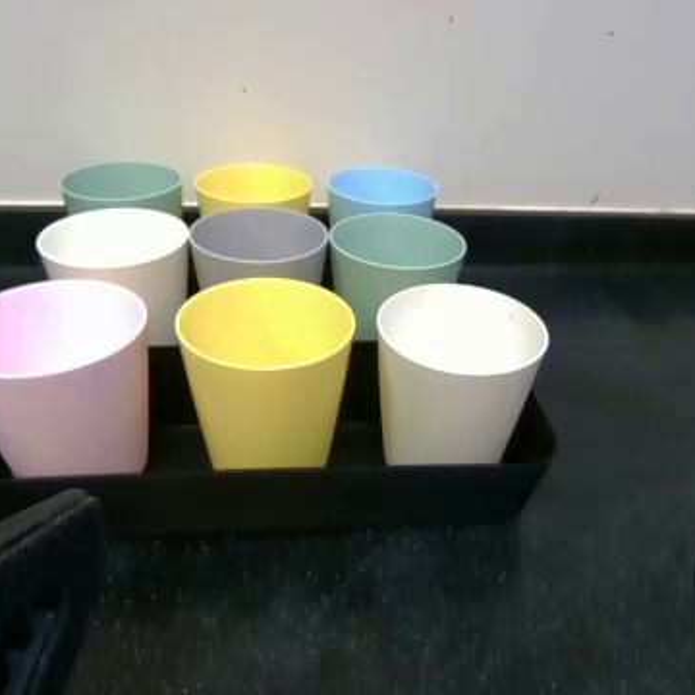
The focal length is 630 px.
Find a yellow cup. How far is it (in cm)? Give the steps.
Location: (263, 327)
Endpoints: (265, 278), (265, 466)
Apparent size = 466 - 278 = 188 px
True size ≈ 8.8 cm
Depth = focal length * true size / apparent size = 630 * 8.8 / 188 = 29.5 cm
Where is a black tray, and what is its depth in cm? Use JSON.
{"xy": [182, 499], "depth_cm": 26.1}
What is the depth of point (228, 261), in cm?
31.6
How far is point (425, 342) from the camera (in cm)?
29.9
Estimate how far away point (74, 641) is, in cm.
9.0
